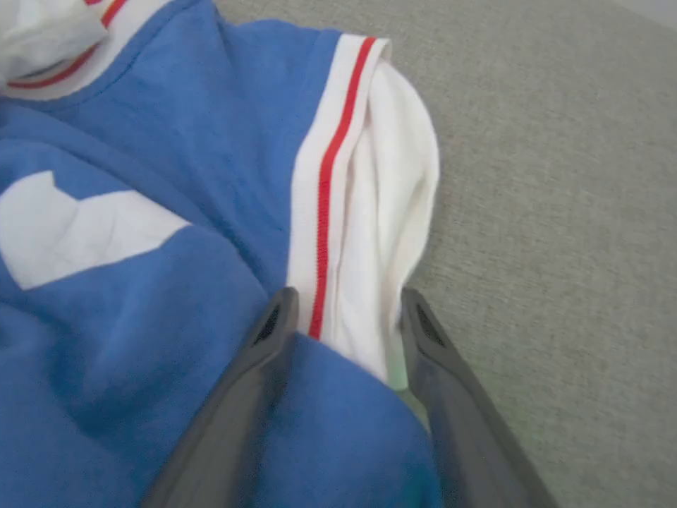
which is nearer, the surface at (549,371) or the surface at (5,364)
=> surface at (5,364)
which is nearer, the surface at (21,303) or the surface at (480,288)
=> surface at (21,303)
which is nearer, the surface at (75,407) or the surface at (233,29)
=> surface at (75,407)
What is the true 3D distance from the surface at (5,364) to the surface at (233,29)? Measure in cm. Leave out the unit.
=> 12.9
What's the depth to the surface at (360,135)? Measure in cm. Leave out the unit.
=> 12.0
